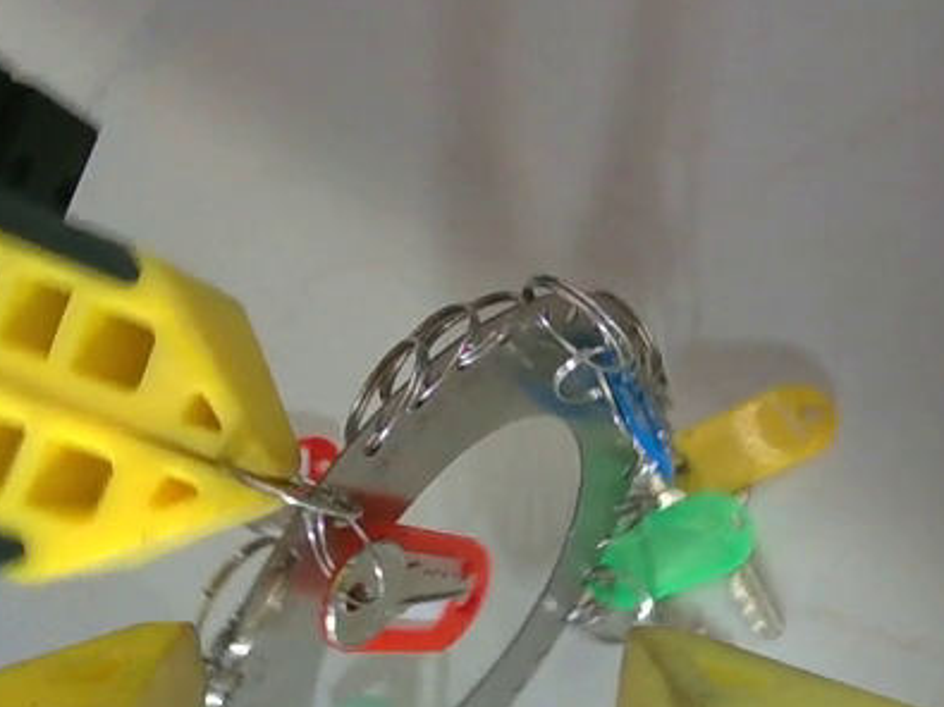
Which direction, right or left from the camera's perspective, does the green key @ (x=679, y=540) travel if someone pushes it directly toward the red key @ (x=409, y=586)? Left
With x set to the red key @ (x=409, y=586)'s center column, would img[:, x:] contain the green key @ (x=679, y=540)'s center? Yes
